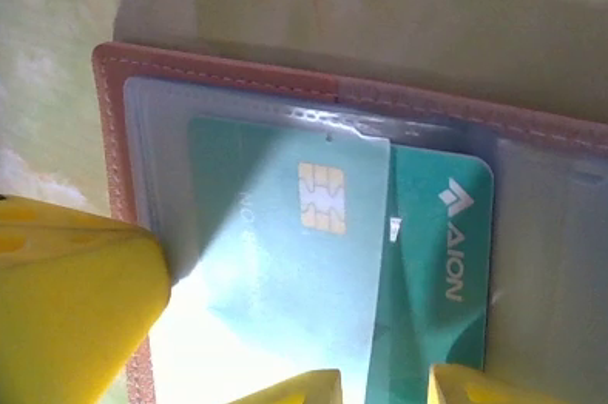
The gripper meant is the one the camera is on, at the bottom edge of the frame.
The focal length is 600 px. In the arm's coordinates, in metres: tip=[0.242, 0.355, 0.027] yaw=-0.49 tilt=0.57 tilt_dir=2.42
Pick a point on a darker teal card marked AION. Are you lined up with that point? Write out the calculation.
Darker teal card marked AION: pixel (443, 253)
Spot straight below the gripper: (410, 370)
Offset right in the image ≈ 0.005 m
Offset up in the image ≈ 0.022 m
Image right, in the arm's axes = (cos(yaw), sin(yaw)) = (cos(-0.49), sin(-0.49)) = (0.882, -0.471)
Image up, in the arm's axes = (-sin(yaw), cos(yaw)) = (0.471, 0.882)
Move = offset right * image right + offset up * image up = 0.005 * (0.882, -0.471) + 0.022 * (0.471, 0.882) = (0.015, 0.017) m
Goal = tip + move = (0.242, 0.355) + (0.015, 0.017) = (0.257, 0.372) m
Distance to move = sqrt(0.015^2 + 0.017^2) = 0.023 m
Lined up (within 0.02 m)? 0.023 >= 0.02, so no
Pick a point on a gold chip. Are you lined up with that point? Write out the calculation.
Gold chip: pixel (323, 199)
Spot straight below the gripper: (410, 370)
Offset right in the image ≈ -0.016 m
Offset up in the image ≈ 0.028 m
Image right, in the arm's axes = (cos(yaw), sin(yaw)) = (cos(-0.49), sin(-0.49)) = (0.882, -0.471)
Image up, in the arm's axes = (-sin(yaw), cos(yaw)) = (0.471, 0.882)
Move = offset right * image right + offset up * image up = -0.016 * (0.882, -0.471) + 0.028 * (0.471, 0.882) = (-0.001, 0.032) m
Goal = tip + move = (0.242, 0.355) + (-0.001, 0.032) = (0.241, 0.387) m
Distance to move = sqrt((-0.001)^2 + 0.032^2) = 0.032 m
Lined up (within 0.02 m)? 0.032 >= 0.02, so no
